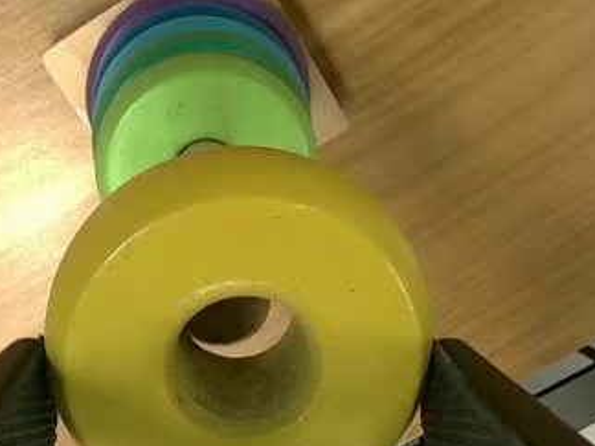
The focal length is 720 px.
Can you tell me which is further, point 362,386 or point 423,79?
point 423,79

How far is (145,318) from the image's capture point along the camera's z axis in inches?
3.38

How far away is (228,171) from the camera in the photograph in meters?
0.09

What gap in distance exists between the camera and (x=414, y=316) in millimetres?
91

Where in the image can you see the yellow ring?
(355, 276)

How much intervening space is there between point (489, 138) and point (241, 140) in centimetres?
16.8

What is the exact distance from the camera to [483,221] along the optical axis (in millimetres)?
315

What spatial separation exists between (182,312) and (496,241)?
25.3cm

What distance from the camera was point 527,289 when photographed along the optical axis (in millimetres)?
329

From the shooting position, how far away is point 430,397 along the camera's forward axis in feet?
0.25

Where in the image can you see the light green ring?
[206, 94]

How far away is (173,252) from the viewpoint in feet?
0.28

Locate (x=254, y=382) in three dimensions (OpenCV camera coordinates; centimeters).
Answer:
(-0.6, 2.2, 10.3)

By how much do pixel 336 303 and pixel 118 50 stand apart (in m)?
0.15

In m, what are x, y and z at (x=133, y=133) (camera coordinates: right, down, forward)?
(-0.037, -0.020, 0.160)

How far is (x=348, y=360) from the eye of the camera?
3.61 inches

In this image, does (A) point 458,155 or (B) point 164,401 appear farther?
(A) point 458,155

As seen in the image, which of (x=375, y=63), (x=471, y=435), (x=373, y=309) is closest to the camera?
(x=471, y=435)
